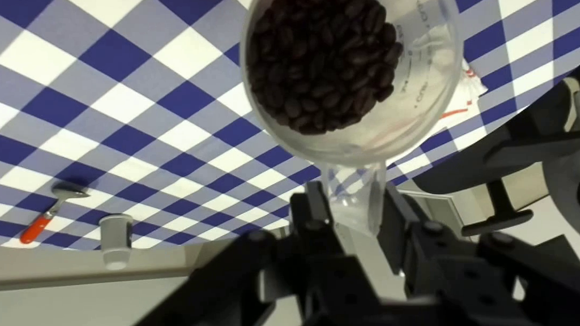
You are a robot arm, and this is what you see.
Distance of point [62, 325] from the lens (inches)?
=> 43.1in
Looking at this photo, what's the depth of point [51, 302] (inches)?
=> 43.6in
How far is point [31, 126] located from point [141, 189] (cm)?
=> 15.7cm
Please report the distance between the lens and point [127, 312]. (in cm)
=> 119.3cm
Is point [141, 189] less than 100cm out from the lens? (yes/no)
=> yes
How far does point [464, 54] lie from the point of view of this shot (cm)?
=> 40.9cm
